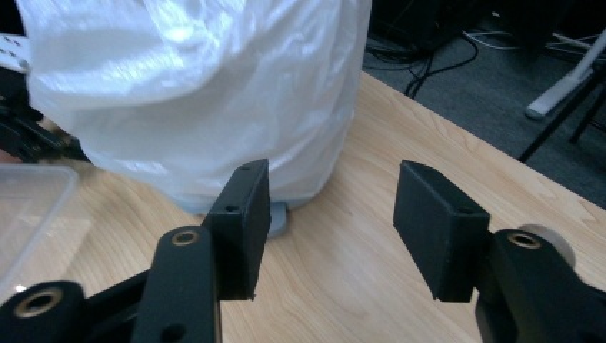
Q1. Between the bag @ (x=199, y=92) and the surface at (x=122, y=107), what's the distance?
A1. Roughly 4.2 cm

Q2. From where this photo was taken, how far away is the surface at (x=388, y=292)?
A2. Roughly 26.1 cm

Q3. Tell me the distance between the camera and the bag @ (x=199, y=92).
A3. Roughly 15.0 cm

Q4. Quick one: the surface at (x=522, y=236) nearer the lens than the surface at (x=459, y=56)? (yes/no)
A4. Yes

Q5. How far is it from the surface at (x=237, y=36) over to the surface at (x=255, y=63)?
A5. Roughly 1.4 cm

